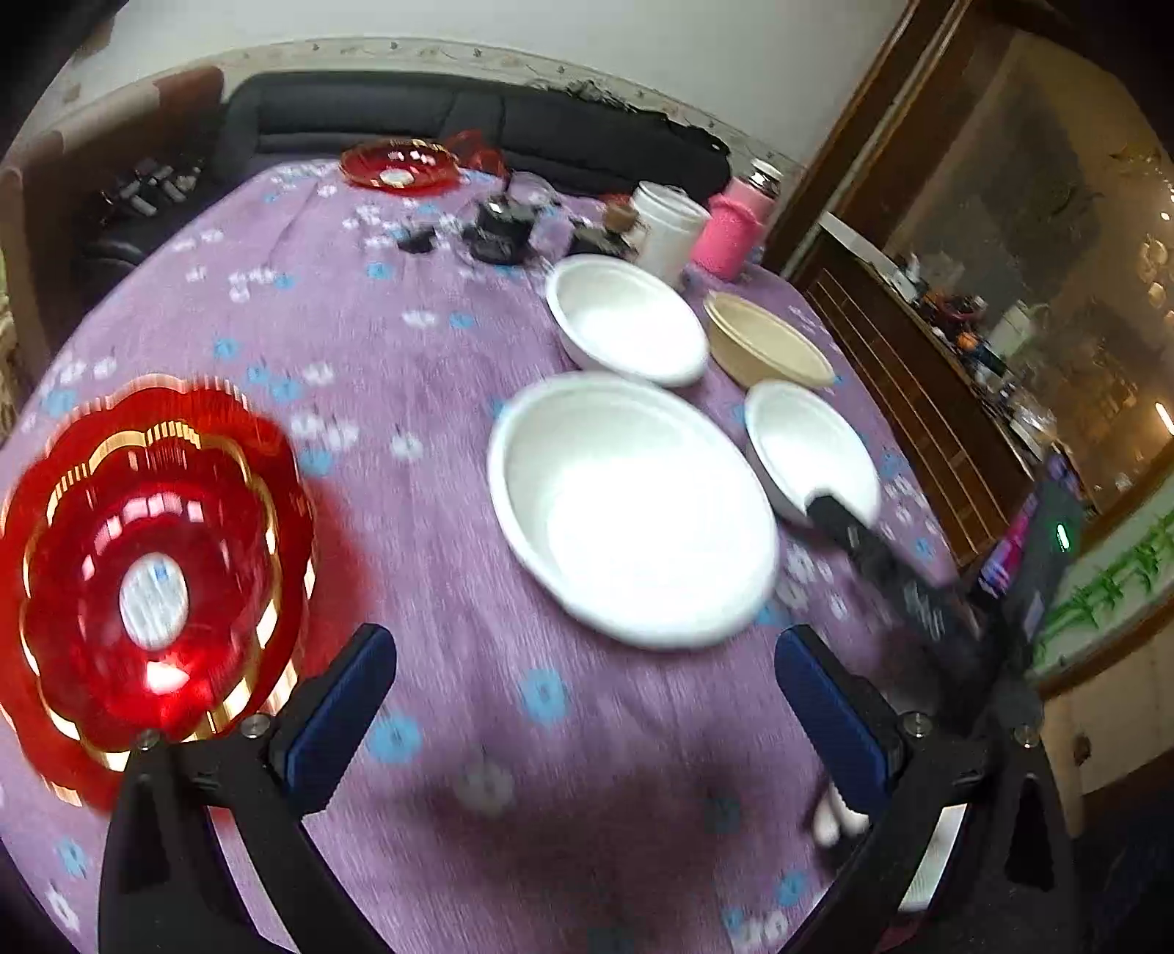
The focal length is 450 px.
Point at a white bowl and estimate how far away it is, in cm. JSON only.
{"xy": [625, 501], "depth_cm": 25.6}
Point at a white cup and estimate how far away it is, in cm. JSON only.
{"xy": [670, 227], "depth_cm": 39.1}
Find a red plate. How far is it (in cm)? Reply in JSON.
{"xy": [409, 166], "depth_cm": 47.3}
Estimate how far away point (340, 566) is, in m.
0.190
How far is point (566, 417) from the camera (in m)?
0.241
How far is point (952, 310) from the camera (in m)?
0.811
